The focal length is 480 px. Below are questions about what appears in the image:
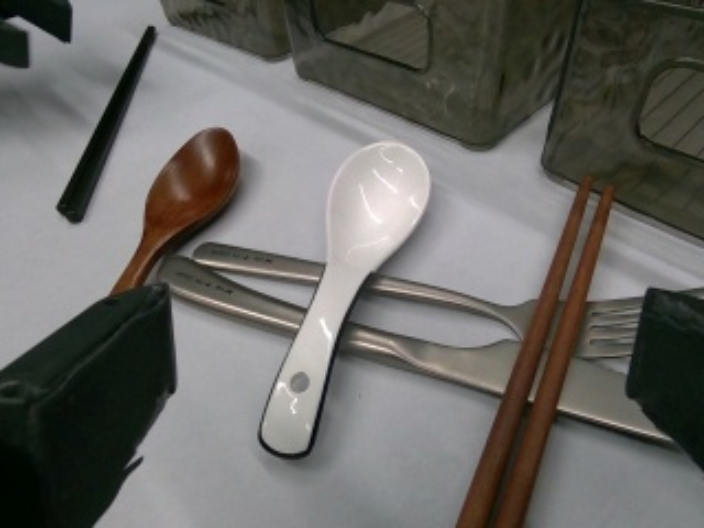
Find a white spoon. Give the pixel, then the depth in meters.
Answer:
(348, 258), 0.177 meters

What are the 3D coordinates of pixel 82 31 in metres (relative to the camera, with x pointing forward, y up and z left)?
(0.418, 0.205, 0.238)

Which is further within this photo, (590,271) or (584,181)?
(584,181)

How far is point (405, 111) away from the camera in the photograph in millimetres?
252

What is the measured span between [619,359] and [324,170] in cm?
15.2

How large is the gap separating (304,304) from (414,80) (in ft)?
0.42

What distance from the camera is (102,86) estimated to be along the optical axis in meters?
0.34

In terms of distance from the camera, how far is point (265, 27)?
312 millimetres

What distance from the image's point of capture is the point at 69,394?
0.06 metres

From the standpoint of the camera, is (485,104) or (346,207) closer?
(346,207)

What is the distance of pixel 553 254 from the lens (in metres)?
0.18

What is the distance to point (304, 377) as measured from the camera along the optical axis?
0.14 m

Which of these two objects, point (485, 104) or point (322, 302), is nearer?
point (322, 302)

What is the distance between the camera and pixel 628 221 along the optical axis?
19.1cm

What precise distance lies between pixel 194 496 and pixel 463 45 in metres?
0.20

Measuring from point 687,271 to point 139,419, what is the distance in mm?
184

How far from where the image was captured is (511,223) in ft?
0.65

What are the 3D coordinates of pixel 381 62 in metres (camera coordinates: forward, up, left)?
(0.245, 0.103, -0.015)
